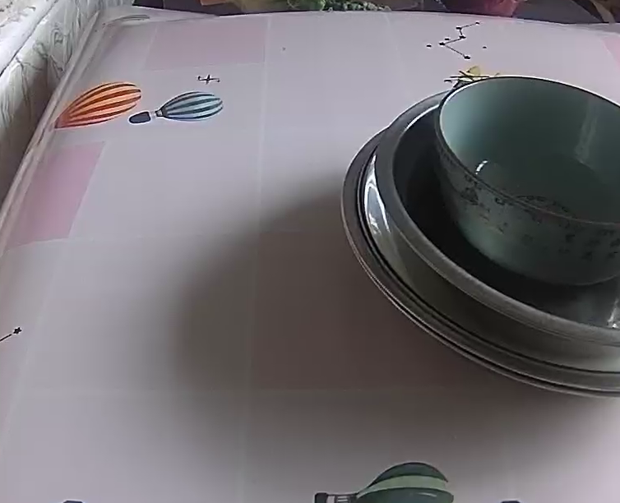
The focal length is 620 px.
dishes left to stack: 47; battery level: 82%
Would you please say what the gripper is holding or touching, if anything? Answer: No gripper is visible in the photo, and nothing in view appears to be held.
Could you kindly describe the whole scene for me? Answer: A stack of dishes with a green bowl on top sits at the right of a table covered in a pale pink and white sheet. The sheet is printed with hot air balloons, a small plane and star patterns. A soft shadow falls to the left of the dishes, and some colourful items are partly visible beyond the far edge.
Need depth of the pale green bowl at (561, 189) from the camera. Report lengths in m. Round it. Just the number. Answer: 0.29
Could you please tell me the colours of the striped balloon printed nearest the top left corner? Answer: Orange and yellow
The pink table at (163, 314) or the spot at (427, 432): which one is farther away from the camera? Answer: pink table at (163, 314)
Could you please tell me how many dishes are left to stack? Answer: There are 47 dishes left to stack.
